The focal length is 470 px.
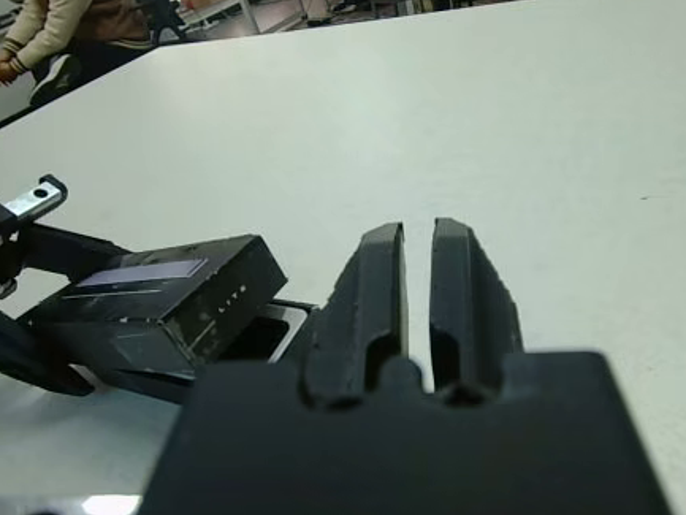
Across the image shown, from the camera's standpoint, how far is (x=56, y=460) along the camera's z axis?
8.46 inches

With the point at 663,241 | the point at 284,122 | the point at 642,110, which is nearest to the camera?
the point at 663,241

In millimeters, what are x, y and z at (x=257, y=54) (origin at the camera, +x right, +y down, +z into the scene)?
(-117, -282, 674)

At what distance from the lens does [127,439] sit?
21.1cm

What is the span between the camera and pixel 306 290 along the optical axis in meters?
0.250

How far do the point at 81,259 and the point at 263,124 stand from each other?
9.78 inches

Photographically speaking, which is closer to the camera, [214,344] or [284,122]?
[214,344]

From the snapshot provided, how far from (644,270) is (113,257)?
249mm

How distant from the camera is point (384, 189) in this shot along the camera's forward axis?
11.90 inches

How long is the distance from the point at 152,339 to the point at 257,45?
0.640 m

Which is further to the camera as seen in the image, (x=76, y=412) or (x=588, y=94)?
(x=588, y=94)

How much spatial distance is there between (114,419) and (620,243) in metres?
0.240

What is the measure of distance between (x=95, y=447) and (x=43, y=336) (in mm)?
57

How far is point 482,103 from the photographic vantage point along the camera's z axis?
35.4 cm

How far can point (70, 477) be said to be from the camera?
20.5cm

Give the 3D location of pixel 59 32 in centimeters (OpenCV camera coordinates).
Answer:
(-123.7, -99.2, 224.5)

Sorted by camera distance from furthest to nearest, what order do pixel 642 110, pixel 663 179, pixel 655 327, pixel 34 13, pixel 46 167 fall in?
pixel 34 13 → pixel 46 167 → pixel 642 110 → pixel 663 179 → pixel 655 327

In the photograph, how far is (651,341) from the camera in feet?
0.528

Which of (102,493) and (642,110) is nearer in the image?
(102,493)

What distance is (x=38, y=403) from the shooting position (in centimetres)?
24.8

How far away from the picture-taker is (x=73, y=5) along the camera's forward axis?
2.237m

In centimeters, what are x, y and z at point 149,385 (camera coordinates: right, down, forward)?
(-8.0, 5.4, 21.2)

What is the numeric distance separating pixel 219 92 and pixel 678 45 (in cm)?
47.7
